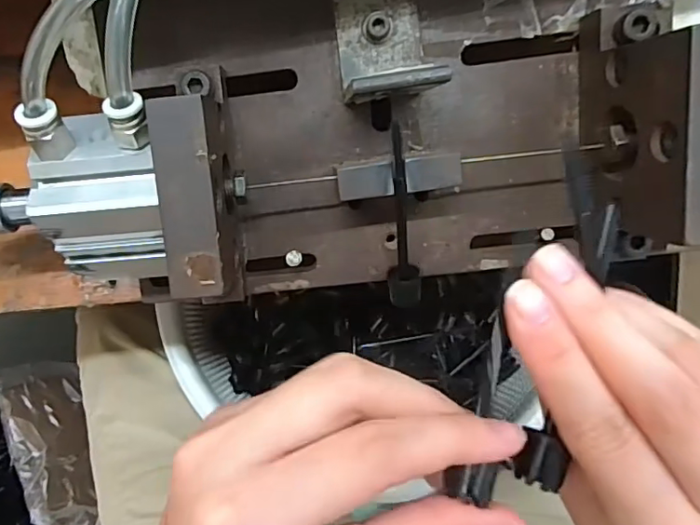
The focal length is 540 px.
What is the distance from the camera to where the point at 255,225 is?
255 millimetres

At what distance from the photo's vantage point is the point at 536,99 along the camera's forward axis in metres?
0.255

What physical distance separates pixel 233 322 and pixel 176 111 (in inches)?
12.82

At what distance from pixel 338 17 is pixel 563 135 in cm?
11.3

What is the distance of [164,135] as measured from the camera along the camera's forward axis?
176 mm

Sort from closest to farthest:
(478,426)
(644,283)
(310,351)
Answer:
(478,426) < (310,351) < (644,283)

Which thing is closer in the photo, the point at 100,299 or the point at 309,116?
the point at 309,116

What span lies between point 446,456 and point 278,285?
134 millimetres

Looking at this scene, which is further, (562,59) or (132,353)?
(132,353)

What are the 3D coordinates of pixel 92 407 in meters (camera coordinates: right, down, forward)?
(-0.229, 0.129, 0.453)

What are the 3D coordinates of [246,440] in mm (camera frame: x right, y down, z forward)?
(-29, 49, 146)

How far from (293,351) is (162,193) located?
0.285m

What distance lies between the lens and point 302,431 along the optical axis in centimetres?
14.7

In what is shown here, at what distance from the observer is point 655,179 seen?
211 mm

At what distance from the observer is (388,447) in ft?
0.469

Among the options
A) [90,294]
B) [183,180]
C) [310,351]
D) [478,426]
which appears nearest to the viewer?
[478,426]

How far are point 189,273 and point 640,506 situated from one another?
0.150 meters

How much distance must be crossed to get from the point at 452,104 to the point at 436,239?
6.1cm

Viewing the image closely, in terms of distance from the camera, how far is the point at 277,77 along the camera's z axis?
24.1 centimetres

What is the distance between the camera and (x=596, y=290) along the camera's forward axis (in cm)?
17.0

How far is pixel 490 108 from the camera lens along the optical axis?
0.253m

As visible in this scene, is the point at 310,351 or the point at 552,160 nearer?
the point at 552,160

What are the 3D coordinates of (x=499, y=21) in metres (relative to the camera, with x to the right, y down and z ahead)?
(0.063, -0.104, 0.246)
